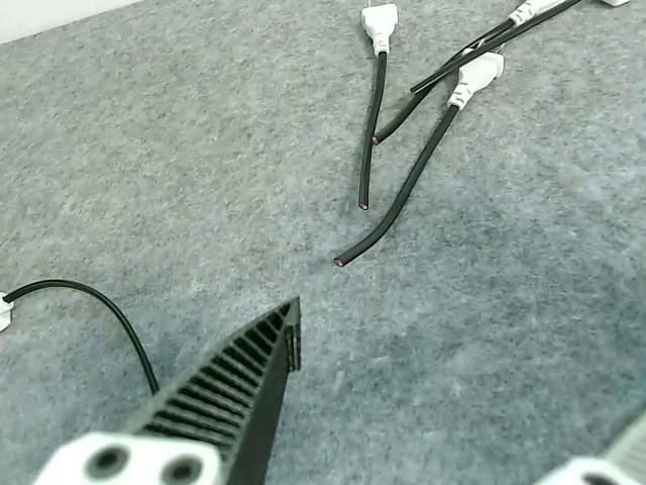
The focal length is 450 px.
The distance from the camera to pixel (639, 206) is 20.4 centimetres.
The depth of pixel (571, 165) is 22.3 centimetres.
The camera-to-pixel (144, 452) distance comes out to 7.3 centimetres.
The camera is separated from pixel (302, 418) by 19.3 centimetres.
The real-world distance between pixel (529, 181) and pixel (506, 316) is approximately 7.2 centimetres.
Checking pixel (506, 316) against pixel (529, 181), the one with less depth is pixel (506, 316).
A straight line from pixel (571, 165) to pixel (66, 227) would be 28.6 centimetres long.
